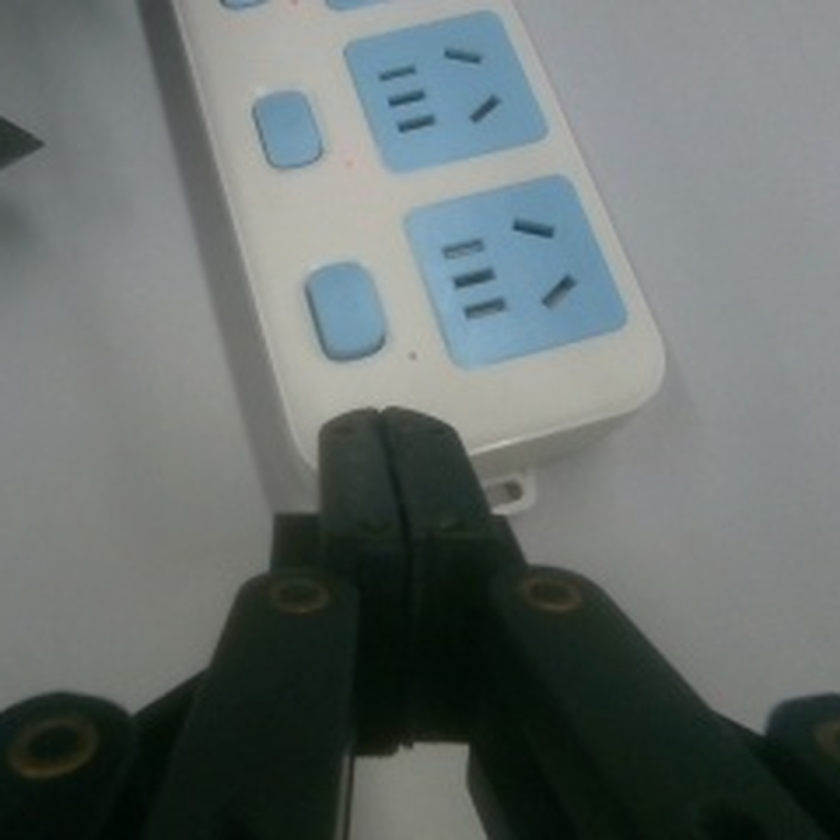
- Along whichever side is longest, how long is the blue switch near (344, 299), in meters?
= 0.018
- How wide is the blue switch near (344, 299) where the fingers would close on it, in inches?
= 0.5
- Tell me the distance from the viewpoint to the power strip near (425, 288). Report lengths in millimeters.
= 144
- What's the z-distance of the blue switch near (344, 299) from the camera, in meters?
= 0.142
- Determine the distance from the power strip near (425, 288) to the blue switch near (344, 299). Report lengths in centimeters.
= 1.5
